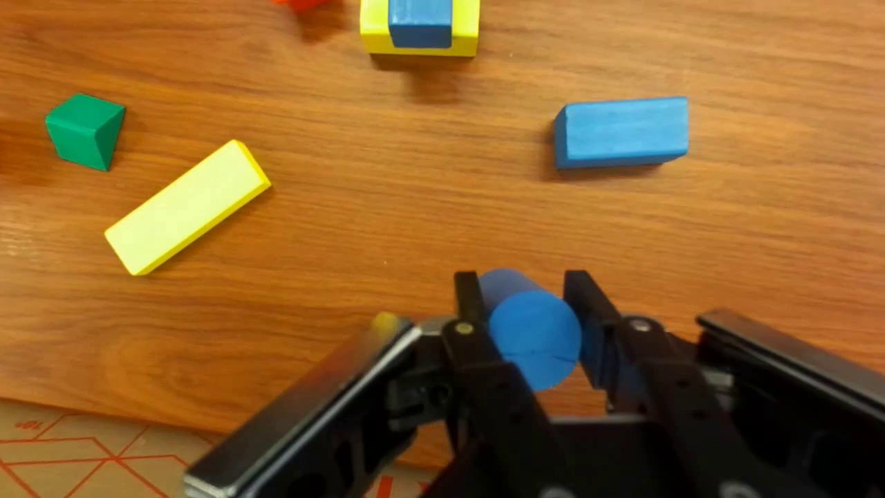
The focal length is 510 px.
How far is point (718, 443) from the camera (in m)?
0.082
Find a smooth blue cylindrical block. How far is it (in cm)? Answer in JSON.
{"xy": [533, 320], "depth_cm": 14.6}
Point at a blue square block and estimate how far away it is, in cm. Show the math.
Location: (619, 132)
Opposite edges: (619, 101), (623, 165)
Span in pixels = √((623 - 619)² + (165 - 101)²) = 64 px
True span ≈ 3.3 cm
Distance from the camera = focal length × true span / span in pixels = 510 × 3.3 / 64 = 26.3 cm
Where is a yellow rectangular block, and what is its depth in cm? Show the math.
Location: (225, 180)
Opposite edges: (119, 257), (254, 160)
Span in pixels = √((254 - 119)² + (257 - 160)²) = 166 px
True span ≈ 9.4 cm
Distance from the camera = focal length × true span / span in pixels = 510 × 9.4 / 166 = 28.9 cm
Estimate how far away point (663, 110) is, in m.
0.258
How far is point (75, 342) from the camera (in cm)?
30.8
